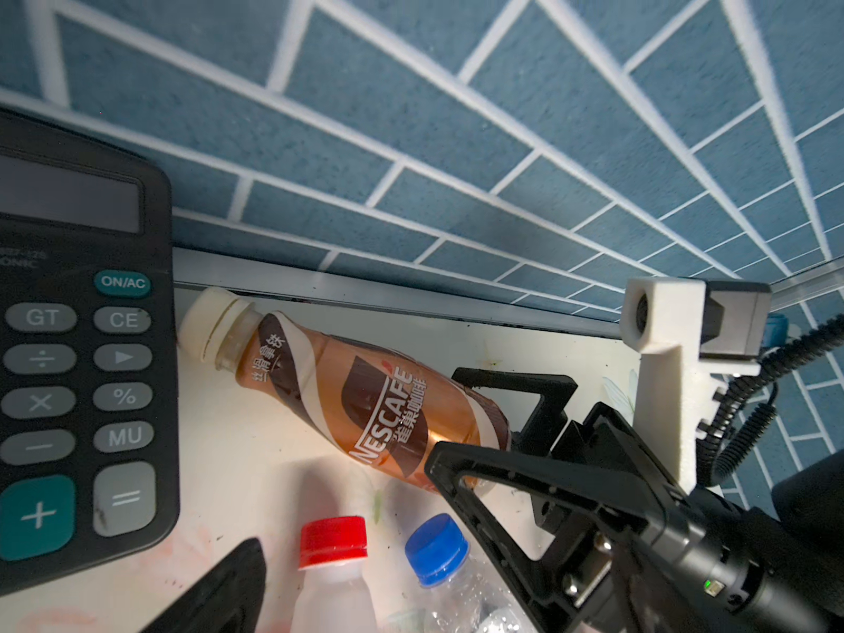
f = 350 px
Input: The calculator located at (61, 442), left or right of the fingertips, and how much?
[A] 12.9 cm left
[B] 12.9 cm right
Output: A
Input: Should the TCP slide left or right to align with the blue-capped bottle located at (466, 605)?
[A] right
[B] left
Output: A
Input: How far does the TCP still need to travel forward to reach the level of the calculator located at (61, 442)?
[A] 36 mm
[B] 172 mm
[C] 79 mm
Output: A
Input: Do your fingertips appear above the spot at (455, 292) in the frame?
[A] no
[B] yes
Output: A
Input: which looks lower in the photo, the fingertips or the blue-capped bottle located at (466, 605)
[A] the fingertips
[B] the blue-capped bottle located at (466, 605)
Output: B
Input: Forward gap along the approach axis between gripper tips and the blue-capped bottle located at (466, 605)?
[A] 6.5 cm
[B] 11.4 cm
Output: A
